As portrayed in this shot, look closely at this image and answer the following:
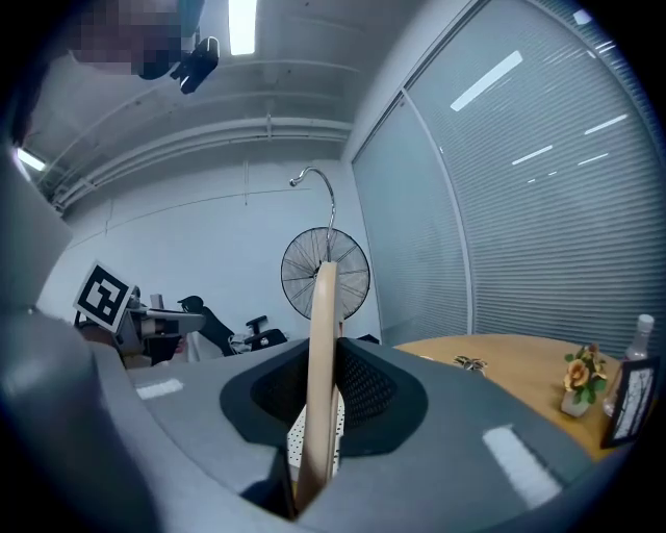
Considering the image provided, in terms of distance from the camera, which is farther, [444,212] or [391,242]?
[391,242]

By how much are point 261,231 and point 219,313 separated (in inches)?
40.88

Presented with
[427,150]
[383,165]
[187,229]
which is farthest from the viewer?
[187,229]

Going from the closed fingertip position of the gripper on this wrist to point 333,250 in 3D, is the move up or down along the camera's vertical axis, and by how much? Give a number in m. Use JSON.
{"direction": "up", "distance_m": 0.147}

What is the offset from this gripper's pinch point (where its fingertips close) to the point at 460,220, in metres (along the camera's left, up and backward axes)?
(-0.705, 0.284, -0.594)

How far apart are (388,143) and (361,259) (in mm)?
995

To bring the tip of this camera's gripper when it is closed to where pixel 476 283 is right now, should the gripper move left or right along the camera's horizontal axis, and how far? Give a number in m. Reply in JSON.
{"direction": "right", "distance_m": 0.781}

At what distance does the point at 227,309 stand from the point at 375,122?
2.361 meters

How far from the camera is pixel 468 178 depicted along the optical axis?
60.1 cm

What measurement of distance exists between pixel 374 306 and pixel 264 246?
4.631ft

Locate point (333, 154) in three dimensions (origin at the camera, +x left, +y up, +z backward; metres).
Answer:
(-0.027, 1.471, -1.899)

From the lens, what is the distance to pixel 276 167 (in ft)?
5.652

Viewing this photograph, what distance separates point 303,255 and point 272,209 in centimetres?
83.3

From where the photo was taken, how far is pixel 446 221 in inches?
31.06

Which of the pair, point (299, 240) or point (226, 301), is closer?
point (299, 240)

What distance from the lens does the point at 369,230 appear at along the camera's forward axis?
1.611 metres

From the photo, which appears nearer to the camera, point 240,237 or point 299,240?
point 299,240

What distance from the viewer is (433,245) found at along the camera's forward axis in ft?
2.995

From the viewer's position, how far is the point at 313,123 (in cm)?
133.6

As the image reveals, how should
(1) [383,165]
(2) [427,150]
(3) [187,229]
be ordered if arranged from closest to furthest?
(2) [427,150]
(1) [383,165]
(3) [187,229]

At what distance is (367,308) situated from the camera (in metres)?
1.844

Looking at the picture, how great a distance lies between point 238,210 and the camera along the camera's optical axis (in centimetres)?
159.8

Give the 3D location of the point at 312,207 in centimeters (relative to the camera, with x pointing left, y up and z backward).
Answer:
(22.1, 64.8, -178.7)

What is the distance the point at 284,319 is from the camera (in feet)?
5.407

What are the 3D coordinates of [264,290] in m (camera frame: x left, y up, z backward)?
(0.722, -0.305, -1.621)

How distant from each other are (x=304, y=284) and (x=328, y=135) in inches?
65.56

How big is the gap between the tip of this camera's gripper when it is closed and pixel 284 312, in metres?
1.700
